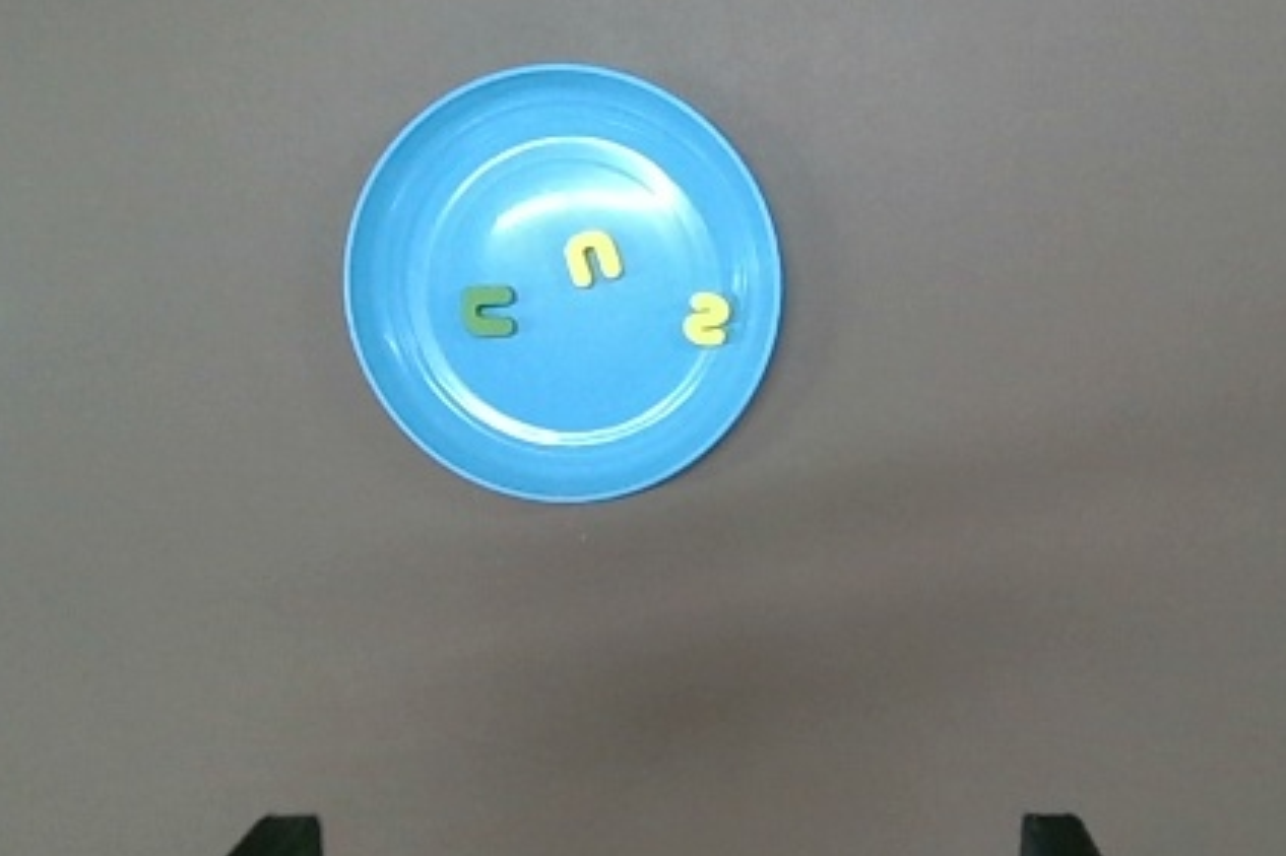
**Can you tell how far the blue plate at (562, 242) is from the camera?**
0.547m

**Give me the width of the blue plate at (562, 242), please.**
0.195m

